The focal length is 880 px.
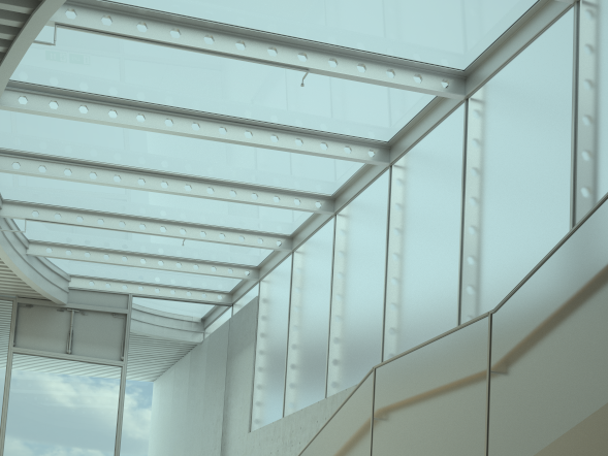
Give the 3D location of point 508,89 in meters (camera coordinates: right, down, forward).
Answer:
(1.86, -1.20, 8.66)

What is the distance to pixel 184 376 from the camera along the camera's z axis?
52.9 feet

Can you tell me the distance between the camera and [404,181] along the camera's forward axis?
10467mm

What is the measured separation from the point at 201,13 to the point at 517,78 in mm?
2859

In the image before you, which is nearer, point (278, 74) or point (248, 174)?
point (278, 74)

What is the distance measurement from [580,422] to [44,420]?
41.5ft

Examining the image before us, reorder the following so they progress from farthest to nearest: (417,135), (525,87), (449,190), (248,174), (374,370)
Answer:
1. (248,174)
2. (417,135)
3. (449,190)
4. (525,87)
5. (374,370)

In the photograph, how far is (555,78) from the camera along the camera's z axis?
793cm

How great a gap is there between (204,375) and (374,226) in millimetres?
6470

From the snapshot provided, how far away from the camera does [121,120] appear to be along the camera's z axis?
989cm

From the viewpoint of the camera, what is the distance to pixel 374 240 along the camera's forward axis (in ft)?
35.9

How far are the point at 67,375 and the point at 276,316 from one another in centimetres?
410

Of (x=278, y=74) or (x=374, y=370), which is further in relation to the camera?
(x=278, y=74)

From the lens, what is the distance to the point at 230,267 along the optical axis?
15325 millimetres

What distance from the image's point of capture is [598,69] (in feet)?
24.2

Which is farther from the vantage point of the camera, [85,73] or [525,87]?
[85,73]

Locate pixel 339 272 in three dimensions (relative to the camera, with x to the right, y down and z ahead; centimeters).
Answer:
(46, 60, 1187)

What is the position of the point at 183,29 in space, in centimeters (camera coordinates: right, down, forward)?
(-108, -169, 852)

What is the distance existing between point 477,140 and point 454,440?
4519mm

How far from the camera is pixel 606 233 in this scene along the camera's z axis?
4.20m

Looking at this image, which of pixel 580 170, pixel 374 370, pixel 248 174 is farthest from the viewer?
pixel 248 174

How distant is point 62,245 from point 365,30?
7454mm

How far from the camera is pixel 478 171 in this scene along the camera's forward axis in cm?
885
